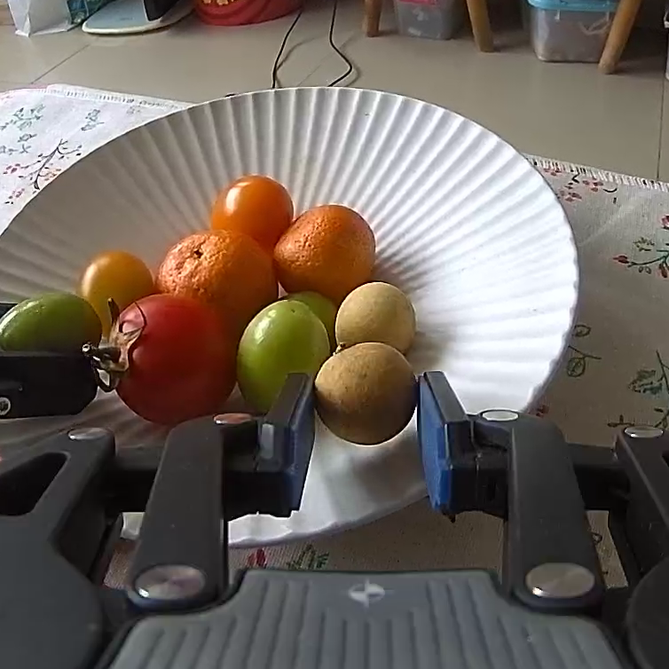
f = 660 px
The orange tomato seen at (253, 207) is offset from the orange fruit seen at (326, 247), in the camera's directions, by 28mm left, 14mm up and 16mm forward.
Vertical direction in the photo, the white ribbed bowl seen at (475, 235) to the red tomato seen at (179, 375): down.
Horizontal move in the image needed to bring the white ribbed bowl seen at (475, 235) to the red tomato seen at (179, 375): left.
